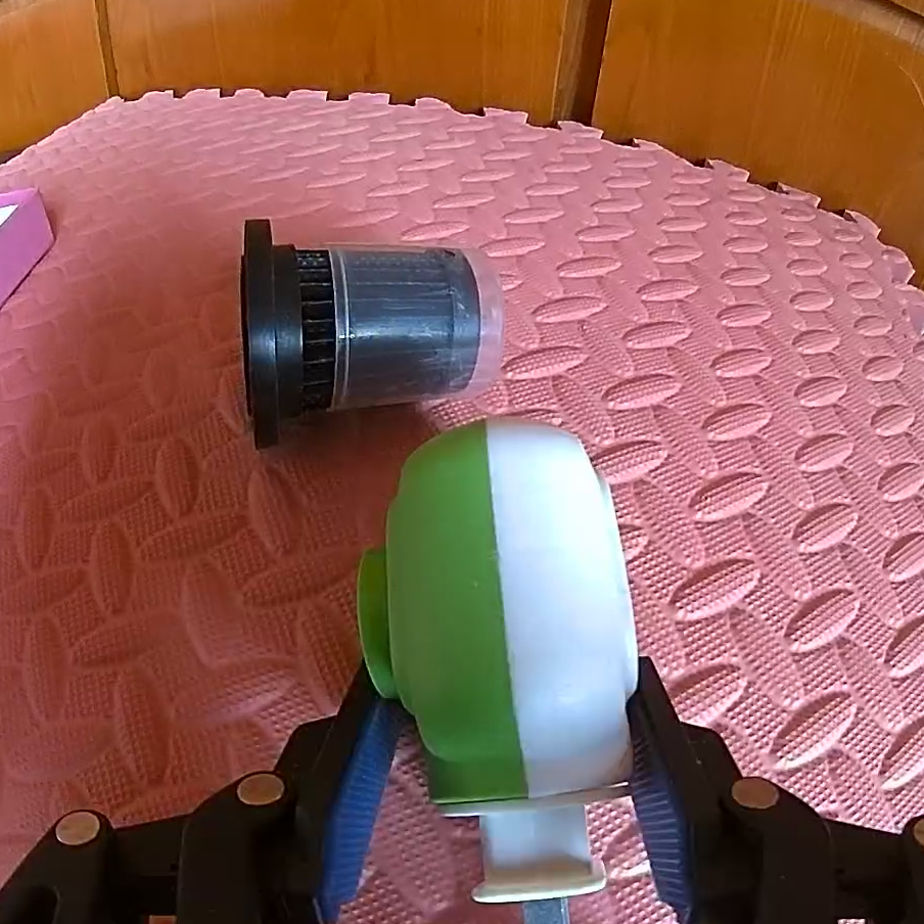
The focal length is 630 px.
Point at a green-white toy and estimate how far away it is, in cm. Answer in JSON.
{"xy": [495, 609], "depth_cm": 8.4}
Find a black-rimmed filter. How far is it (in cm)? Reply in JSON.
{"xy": [341, 327], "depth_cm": 13.4}
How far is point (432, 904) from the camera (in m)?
0.10
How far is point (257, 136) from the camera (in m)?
0.29
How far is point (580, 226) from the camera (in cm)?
24.7
